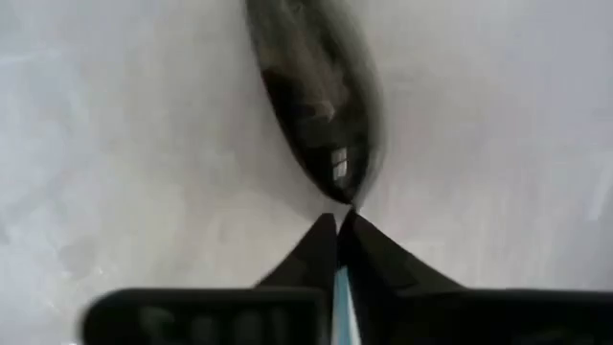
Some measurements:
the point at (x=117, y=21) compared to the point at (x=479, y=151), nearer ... The point at (x=117, y=21).
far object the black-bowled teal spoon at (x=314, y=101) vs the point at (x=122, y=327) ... The black-bowled teal spoon at (x=314, y=101).
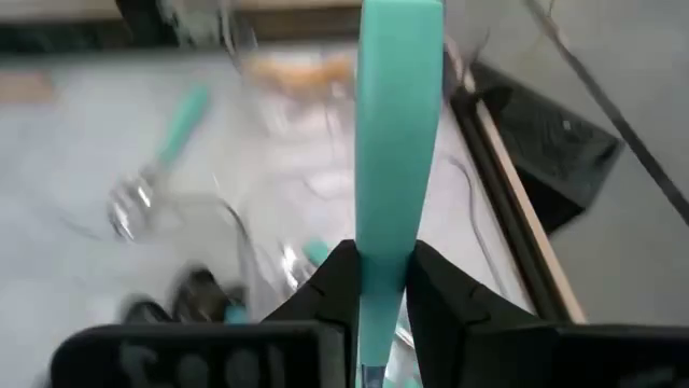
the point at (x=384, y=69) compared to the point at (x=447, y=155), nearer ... The point at (x=384, y=69).
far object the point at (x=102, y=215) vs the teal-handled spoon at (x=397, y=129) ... The point at (x=102, y=215).
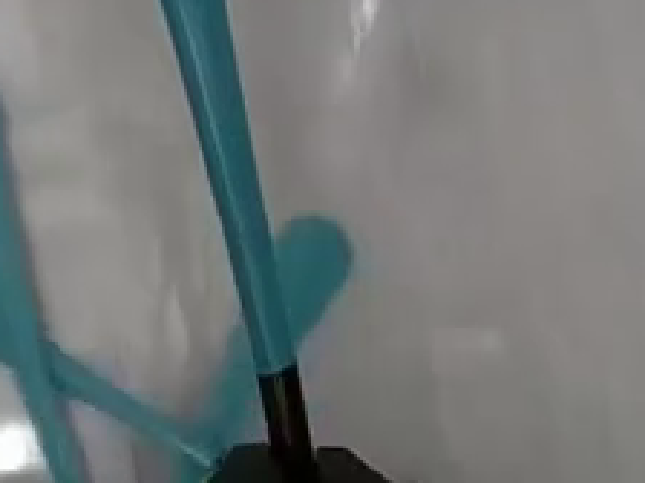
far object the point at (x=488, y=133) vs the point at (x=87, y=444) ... The point at (x=488, y=133).
